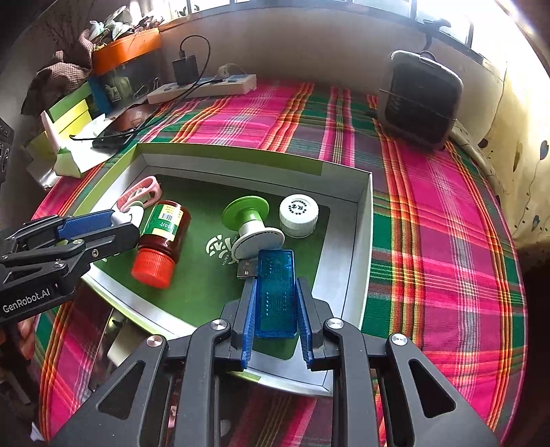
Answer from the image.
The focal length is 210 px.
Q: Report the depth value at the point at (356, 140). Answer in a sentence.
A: The estimated depth of the point at (356, 140) from the camera is 23.6 cm.
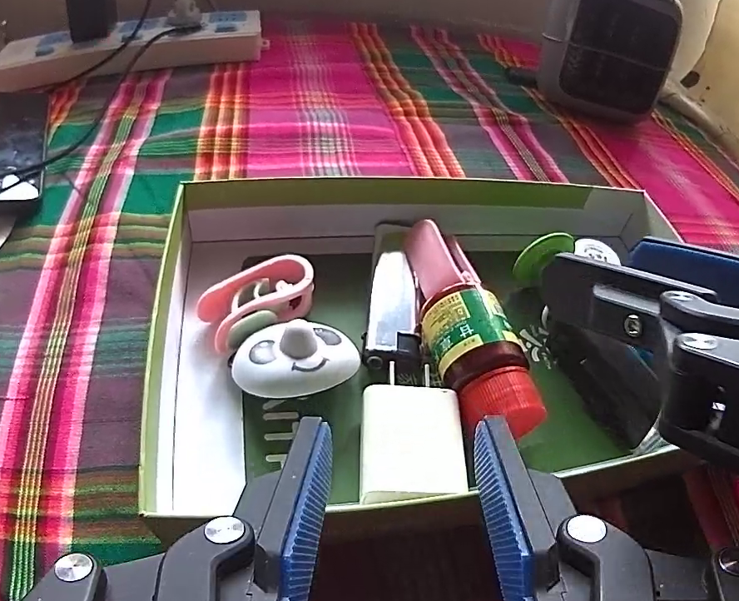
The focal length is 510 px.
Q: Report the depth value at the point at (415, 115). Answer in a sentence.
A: The estimated depth of the point at (415, 115) from the camera is 35.2 cm.
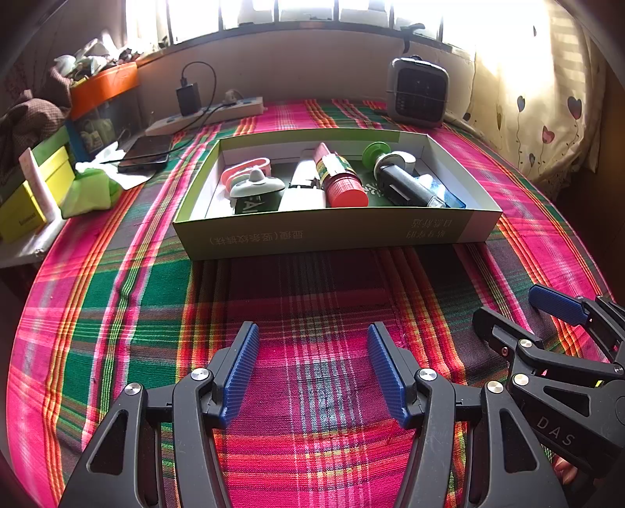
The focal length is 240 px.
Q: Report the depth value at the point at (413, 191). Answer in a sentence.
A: The estimated depth of the point at (413, 191) from the camera is 16.6 cm.
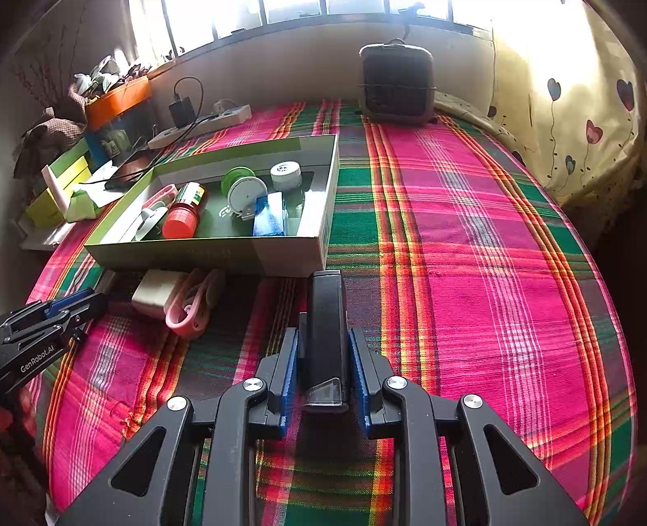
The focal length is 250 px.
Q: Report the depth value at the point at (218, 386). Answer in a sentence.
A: The estimated depth of the point at (218, 386) from the camera is 11.6 cm.
